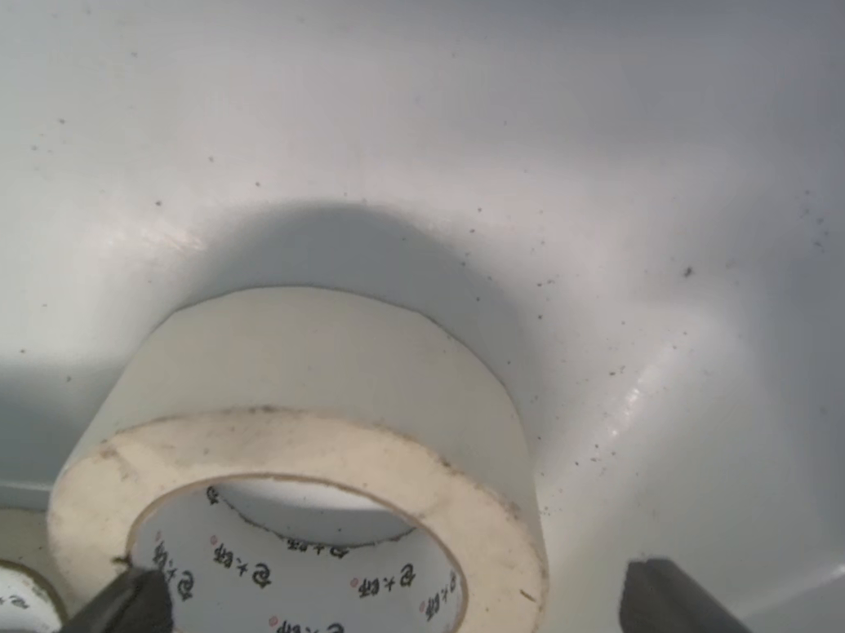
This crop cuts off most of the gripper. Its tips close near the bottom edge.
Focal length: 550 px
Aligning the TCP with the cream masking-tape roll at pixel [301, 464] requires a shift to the left.
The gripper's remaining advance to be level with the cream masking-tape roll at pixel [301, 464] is 18 mm.
